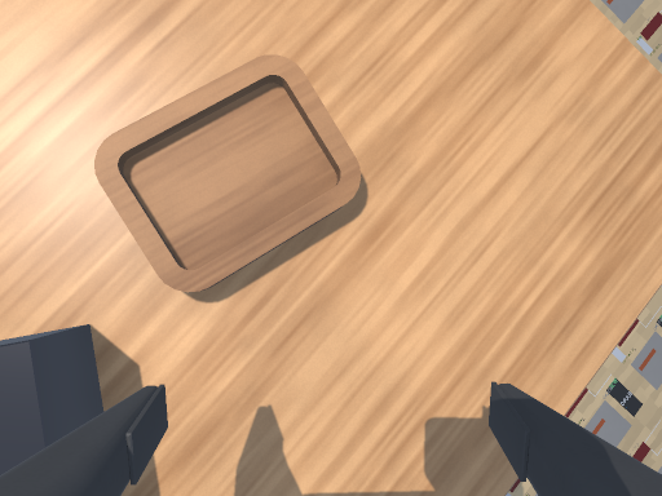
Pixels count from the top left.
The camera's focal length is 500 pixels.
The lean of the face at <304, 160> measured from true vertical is 90 degrees.
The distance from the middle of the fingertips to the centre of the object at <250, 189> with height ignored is 8.3 centimetres.
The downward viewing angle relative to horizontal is 80 degrees.
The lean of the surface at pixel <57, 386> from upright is 0 degrees.
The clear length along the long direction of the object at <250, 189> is 7.6 centimetres.
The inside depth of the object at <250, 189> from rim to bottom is 0.9 centimetres.
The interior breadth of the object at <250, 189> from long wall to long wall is 5.4 centimetres.
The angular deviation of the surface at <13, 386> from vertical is 90 degrees.
